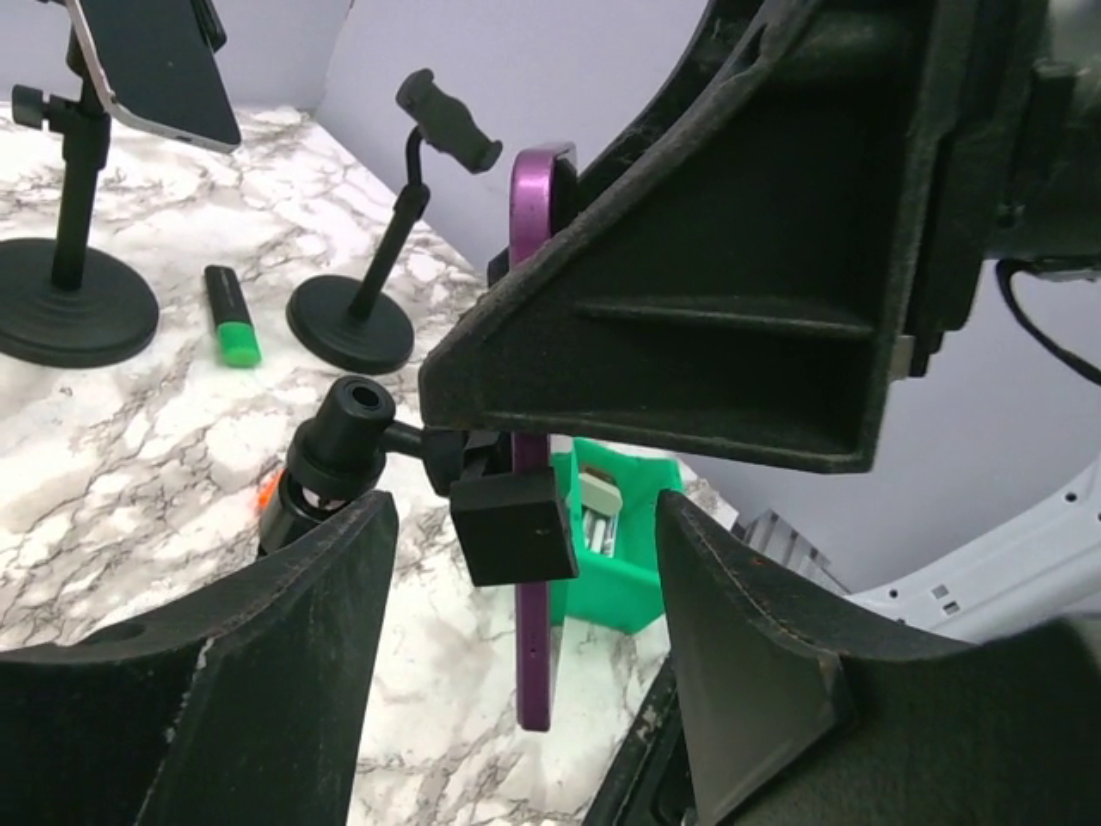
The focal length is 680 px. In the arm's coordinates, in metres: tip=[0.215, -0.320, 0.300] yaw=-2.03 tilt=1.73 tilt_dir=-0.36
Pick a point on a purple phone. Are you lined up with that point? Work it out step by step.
Purple phone: at (544, 171)
Going straight down, the gripper lands at: (525, 506)
Gap right in the image ~ -0.030 m, after correcting for the viewing angle (in raw pixels, the point is right of the landing spot)
Gap up in the image ~ 0.018 m
Image right, in the arm's axes = (cos(yaw), sin(yaw)) = (cos(-2.03), sin(-2.03)) = (-0.443, -0.896)
Image up, in the arm's axes = (-sin(yaw), cos(yaw)) = (0.896, -0.443)
Move = gap right * image right + gap up * image up = -0.030 * (-0.443, -0.896) + 0.018 * (0.896, -0.443) = (0.029, 0.019) m
New position = tip + move = (0.215, -0.320) + (0.029, 0.019) = (0.244, -0.301) m
Length of the move = sqrt(0.029**2 + 0.019**2) = 0.035 m
Lined up (within 0.02 m)? 0.035 >= 0.02, so no
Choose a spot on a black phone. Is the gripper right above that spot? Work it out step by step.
Black phone: at (155, 76)
Going straight down, the gripper lands at: (525, 506)
Gap right in the image ~ -0.174 m
Gap up in the image ~ 0.242 m
Image right, in the arm's axes = (cos(yaw), sin(yaw)) = (cos(-2.03), sin(-2.03)) = (-0.443, -0.896)
Image up, in the arm's axes = (-sin(yaw), cos(yaw)) = (0.896, -0.443)
Move = gap right * image right + gap up * image up = -0.174 * (-0.443, -0.896) + 0.242 * (0.896, -0.443) = (0.294, 0.049) m
New position = tip + move = (0.215, -0.320) + (0.294, 0.049) = (0.509, -0.271) m
Length of the move = sqrt(0.294**2 + 0.049**2) = 0.298 m
Lined up (within 0.02 m)? 0.298 >= 0.02, so no
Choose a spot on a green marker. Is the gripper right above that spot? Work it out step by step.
Green marker: at (238, 345)
Going straight down, the gripper lands at: (525, 506)
Gap right in the image ~ -0.114 m
Gap up in the image ~ 0.318 m
Image right, in the arm's axes = (cos(yaw), sin(yaw)) = (cos(-2.03), sin(-2.03)) = (-0.443, -0.896)
Image up, in the arm's axes = (-sin(yaw), cos(yaw)) = (0.896, -0.443)
Move = gap right * image right + gap up * image up = -0.114 * (-0.443, -0.896) + 0.318 * (0.896, -0.443) = (0.335, -0.039) m
New position = tip + move = (0.215, -0.320) + (0.335, -0.039) = (0.550, -0.359) m
Length of the move = sqrt(0.335**2 + (-0.039)**2) = 0.337 m
Lined up (within 0.02 m)? 0.337 >= 0.02, so no
